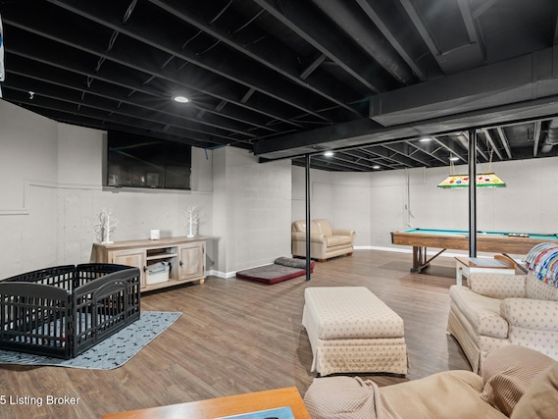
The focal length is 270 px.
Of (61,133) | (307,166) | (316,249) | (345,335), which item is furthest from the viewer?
(316,249)

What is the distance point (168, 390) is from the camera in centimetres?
203

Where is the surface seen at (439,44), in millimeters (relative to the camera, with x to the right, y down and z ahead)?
(1336, -1366, 2220)

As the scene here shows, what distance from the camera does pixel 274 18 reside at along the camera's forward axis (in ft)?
7.01

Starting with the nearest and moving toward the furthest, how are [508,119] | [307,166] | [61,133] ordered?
[508,119], [61,133], [307,166]

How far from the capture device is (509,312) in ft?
6.57

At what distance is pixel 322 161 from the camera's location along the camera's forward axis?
748 centimetres

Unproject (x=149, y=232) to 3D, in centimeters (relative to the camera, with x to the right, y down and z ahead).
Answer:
(-229, 40, 484)

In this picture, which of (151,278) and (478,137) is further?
(478,137)

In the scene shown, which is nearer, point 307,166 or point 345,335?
point 345,335

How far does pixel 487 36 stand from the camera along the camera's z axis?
2.25 meters

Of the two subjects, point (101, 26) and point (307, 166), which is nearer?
point (101, 26)

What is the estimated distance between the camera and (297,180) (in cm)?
811

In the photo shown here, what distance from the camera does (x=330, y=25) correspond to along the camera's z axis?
2181 mm

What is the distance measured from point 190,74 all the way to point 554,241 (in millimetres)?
5822

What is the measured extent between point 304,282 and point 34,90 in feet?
15.1

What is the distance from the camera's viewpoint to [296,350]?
258cm

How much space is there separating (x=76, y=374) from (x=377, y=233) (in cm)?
839

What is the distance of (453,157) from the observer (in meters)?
6.56

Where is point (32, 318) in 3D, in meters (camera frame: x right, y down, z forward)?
(-2.46, 1.09, 2.75)

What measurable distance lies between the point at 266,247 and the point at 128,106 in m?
3.82

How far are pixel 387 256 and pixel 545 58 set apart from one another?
6124 mm

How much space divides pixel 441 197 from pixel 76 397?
869cm
